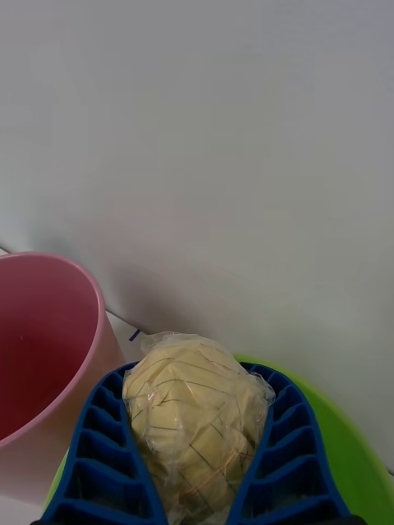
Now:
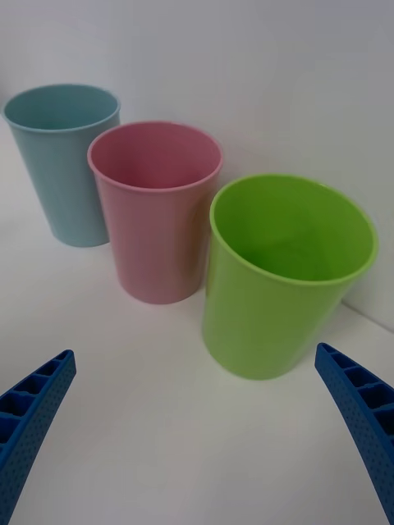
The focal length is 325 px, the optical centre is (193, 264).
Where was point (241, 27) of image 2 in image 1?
[109, 104]
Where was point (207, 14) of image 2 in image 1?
[59, 90]
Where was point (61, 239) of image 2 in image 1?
out of view
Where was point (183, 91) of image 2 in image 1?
[69, 191]
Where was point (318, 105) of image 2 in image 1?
[253, 209]
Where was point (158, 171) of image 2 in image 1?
[42, 323]
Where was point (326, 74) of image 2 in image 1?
[252, 164]
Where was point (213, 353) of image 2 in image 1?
out of view
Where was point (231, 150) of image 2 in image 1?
[150, 263]
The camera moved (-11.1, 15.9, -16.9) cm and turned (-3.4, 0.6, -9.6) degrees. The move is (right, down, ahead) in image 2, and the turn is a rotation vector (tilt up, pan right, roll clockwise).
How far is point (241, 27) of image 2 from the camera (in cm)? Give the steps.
Same point in image 1: (109, 104)
Lens distortion: too large to triangulate
Estimated depth ≈ 42.2 cm
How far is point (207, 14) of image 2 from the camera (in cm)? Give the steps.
Same point in image 1: (59, 90)
Lens distortion: too large to triangulate
Estimated depth ≈ 44.0 cm
